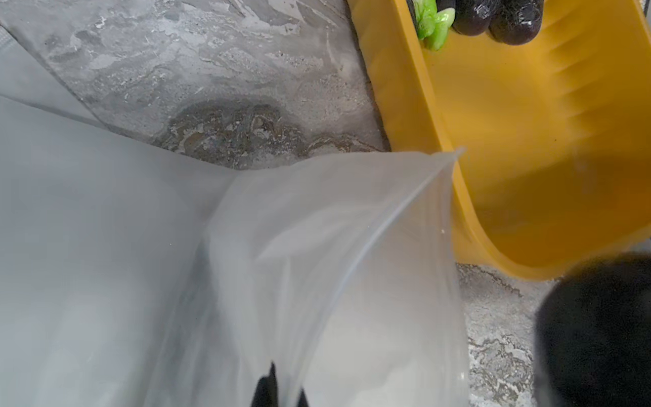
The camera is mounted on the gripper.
(1) Estimate how far from the lens the zip-top bag at pixel (14, 286) is.
Solution: 16.0 centimetres
(2) Let me know the depth of the tray at pixel (539, 128).
Solution: 35.7 centimetres
(3) How far is the tray at pixel (539, 128) to the zip-top bag at pixel (14, 286)?
Solution: 43.1 centimetres
